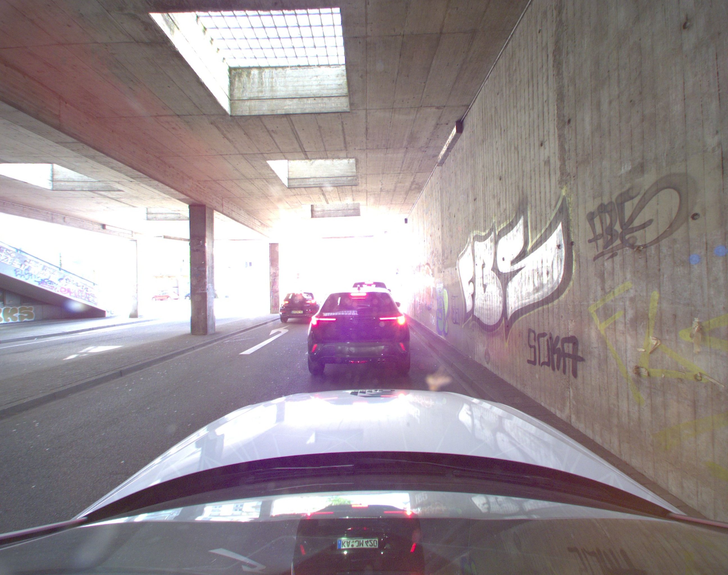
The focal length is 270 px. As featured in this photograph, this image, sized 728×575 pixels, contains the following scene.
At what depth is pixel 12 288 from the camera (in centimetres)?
1255

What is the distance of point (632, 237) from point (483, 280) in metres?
2.73

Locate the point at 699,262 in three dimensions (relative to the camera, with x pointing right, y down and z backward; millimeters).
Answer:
(2051, -144, -1691)

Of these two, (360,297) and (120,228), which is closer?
(360,297)

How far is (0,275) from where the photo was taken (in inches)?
445

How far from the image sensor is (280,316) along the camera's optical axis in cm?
1405

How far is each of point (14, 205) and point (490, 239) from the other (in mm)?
16505

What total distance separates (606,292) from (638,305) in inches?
11.7

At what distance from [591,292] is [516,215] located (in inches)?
61.2

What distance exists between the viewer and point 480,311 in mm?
4950

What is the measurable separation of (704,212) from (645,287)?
0.57 meters

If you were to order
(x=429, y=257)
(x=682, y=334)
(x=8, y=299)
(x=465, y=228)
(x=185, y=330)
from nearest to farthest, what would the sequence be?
1. (x=682, y=334)
2. (x=465, y=228)
3. (x=429, y=257)
4. (x=185, y=330)
5. (x=8, y=299)

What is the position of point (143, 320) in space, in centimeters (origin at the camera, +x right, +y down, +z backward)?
(-1226, 187, -1483)

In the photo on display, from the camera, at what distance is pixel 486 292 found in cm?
472

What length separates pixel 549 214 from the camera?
3055 millimetres

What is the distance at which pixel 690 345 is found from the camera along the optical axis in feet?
5.70

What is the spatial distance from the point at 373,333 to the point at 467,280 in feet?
8.04

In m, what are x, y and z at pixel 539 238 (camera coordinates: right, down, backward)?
(2.01, -0.55, -3.22)

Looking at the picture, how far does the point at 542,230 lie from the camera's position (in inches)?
125

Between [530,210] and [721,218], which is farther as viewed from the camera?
[530,210]

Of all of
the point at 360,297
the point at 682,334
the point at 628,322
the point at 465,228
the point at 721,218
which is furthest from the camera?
the point at 465,228

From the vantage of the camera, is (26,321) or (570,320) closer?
(570,320)

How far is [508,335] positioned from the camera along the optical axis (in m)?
3.98
